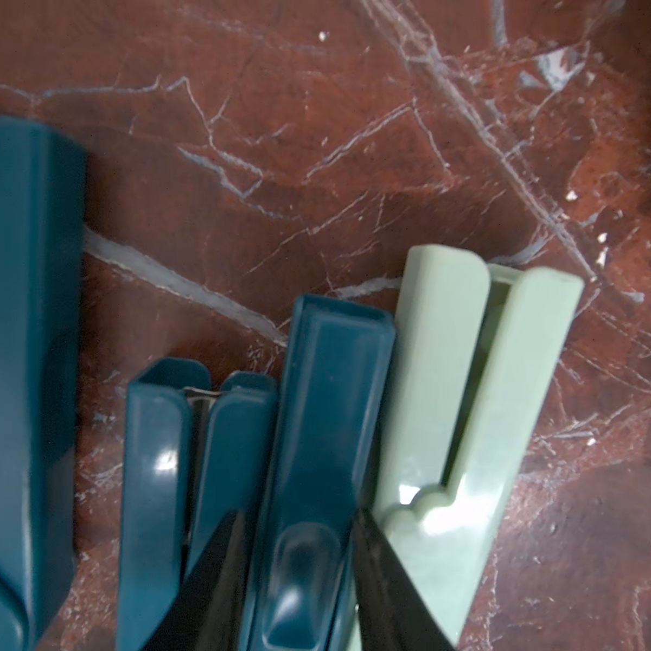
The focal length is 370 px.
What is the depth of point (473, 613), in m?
0.13
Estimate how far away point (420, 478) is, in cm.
9.6
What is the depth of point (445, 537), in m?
0.10
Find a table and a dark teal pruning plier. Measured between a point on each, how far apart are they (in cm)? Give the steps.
Table: at (286, 169), depth ≈ 10.5 cm
Dark teal pruning plier: at (334, 394), depth ≈ 8.3 cm
Offset in the image plane ≈ 5.8 cm
Depth offset = 10.5 - 8.3 = 2.2 cm
Total distance = √(offset in the image plane² + depth offset²) = √(5.8² + 2.2²) = 6.2 cm
